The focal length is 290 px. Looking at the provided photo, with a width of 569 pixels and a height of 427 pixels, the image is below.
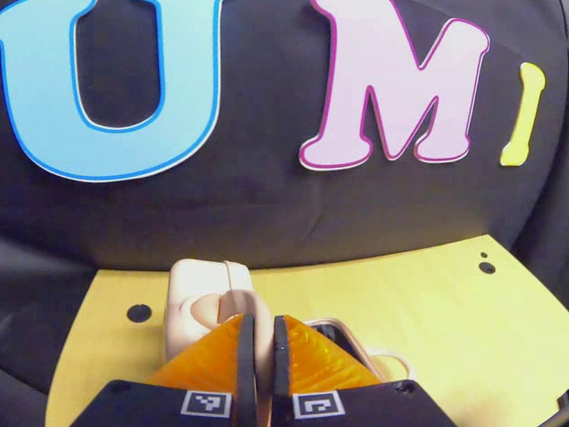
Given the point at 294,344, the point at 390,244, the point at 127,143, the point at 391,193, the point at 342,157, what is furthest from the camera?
the point at 390,244

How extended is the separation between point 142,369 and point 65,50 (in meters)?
0.549

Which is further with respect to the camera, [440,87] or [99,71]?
[440,87]

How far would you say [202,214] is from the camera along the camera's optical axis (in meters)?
0.425

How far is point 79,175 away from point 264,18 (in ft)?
1.039

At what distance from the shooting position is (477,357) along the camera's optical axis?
0.420 m

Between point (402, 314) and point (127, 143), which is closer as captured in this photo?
point (127, 143)

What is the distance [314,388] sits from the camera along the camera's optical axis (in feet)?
0.245

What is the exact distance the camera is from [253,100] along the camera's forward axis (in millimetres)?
310

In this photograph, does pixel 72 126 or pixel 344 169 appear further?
pixel 344 169

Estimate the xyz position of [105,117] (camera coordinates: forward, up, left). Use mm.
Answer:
(270, 121, 206)

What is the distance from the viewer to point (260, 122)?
332mm

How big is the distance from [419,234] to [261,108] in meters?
0.498

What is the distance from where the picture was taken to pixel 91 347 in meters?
0.406

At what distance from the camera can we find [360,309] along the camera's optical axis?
0.565 m

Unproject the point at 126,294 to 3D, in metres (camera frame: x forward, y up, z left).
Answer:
(0.546, -0.209, 0.339)

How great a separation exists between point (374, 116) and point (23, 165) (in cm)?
50.6

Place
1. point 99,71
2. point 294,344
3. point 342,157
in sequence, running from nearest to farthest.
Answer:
point 294,344 < point 99,71 < point 342,157

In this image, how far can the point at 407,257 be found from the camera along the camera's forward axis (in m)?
0.702

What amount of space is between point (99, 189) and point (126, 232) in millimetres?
111

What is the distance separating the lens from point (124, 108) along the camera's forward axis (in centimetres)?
27.2

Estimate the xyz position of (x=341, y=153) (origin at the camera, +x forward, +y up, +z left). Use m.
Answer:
(0.393, 0.093, -0.081)

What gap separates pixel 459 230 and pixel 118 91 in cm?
79.6
